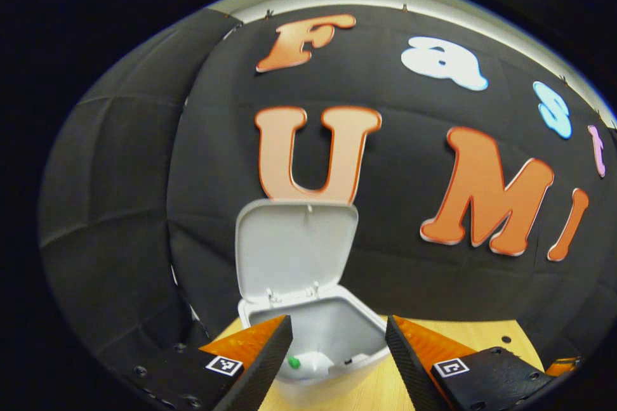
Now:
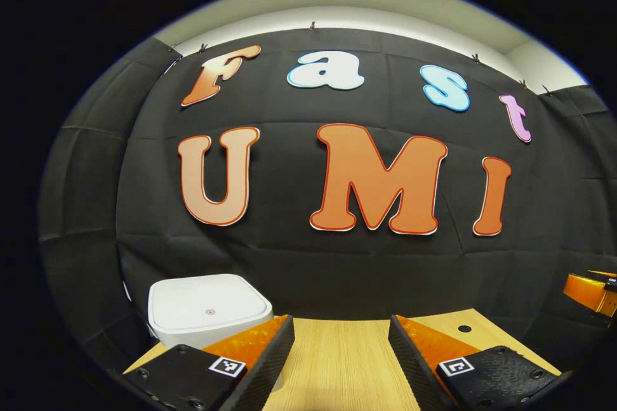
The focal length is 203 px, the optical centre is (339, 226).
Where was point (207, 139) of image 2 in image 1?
[301, 113]
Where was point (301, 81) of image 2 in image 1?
[418, 67]
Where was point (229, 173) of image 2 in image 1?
[333, 160]
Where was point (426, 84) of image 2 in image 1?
[540, 103]
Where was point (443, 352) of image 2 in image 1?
on the gripper
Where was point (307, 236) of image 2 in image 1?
[410, 243]
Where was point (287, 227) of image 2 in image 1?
[390, 230]
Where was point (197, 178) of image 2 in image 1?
[283, 158]
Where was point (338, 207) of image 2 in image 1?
[452, 219]
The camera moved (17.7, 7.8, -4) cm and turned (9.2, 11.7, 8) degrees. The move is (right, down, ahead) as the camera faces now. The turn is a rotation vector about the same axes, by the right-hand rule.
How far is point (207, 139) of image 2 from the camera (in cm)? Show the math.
In image 1: (301, 113)
Lens distortion: too large to triangulate
Estimated depth ≈ 45.8 cm
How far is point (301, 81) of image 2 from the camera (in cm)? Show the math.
In image 1: (418, 67)
Lens distortion: too large to triangulate
Estimated depth ≈ 43.2 cm
